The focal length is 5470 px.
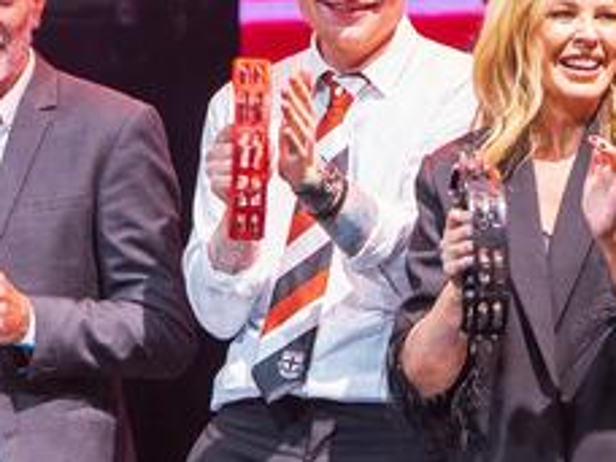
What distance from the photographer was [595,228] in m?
7.66

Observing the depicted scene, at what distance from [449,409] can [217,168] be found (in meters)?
0.72

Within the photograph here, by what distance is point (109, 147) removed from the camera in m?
9.16

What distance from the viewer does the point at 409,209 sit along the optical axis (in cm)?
862

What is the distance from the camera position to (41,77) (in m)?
9.30

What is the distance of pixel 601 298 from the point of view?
7.99m

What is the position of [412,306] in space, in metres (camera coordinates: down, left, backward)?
(0.11, -0.16, -8.24)

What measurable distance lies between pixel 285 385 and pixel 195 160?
3.62 metres

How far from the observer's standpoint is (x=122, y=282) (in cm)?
911

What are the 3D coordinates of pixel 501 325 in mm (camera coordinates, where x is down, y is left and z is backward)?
(133, -272, -7711)

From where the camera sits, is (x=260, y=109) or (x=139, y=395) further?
(x=139, y=395)

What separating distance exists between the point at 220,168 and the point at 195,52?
3876 mm

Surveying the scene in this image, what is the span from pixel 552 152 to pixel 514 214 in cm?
20

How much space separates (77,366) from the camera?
8.85 m

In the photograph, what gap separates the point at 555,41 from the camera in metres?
8.23

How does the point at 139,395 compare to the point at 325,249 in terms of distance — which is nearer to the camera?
the point at 325,249

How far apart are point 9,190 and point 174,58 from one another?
10.9 ft

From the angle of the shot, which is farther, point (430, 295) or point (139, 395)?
point (139, 395)

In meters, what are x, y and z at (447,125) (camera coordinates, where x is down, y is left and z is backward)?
(-0.17, -0.22, -8.79)

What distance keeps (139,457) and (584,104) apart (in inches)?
136

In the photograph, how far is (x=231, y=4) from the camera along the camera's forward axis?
12518 mm
